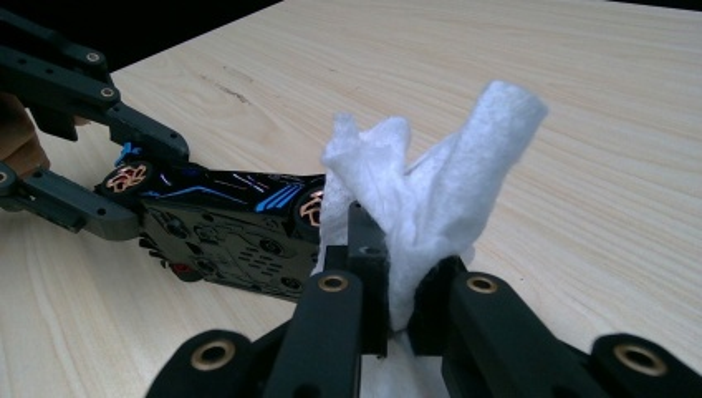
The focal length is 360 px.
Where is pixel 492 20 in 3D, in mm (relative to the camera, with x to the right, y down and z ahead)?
(144, -181, 364)

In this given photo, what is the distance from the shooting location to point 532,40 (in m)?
0.32

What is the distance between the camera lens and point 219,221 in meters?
0.14

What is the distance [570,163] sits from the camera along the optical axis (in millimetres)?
209

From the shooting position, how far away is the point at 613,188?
0.630ft

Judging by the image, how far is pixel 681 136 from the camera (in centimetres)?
21.2

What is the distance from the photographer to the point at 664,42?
0.945ft

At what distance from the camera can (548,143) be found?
22.4cm

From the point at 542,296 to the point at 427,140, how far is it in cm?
12.3

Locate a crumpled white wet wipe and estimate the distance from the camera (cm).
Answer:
[431, 189], 8.4 cm

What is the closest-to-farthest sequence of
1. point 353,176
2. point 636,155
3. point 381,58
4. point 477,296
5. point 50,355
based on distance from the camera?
point 477,296
point 353,176
point 50,355
point 636,155
point 381,58

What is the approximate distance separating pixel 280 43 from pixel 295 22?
0.204ft

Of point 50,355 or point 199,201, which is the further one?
point 50,355

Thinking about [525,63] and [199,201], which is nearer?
[199,201]

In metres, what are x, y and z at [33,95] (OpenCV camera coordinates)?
(-0.147, -0.048, 0.167)

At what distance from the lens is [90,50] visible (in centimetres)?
17.9

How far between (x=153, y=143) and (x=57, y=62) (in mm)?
63

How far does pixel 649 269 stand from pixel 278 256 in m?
0.16
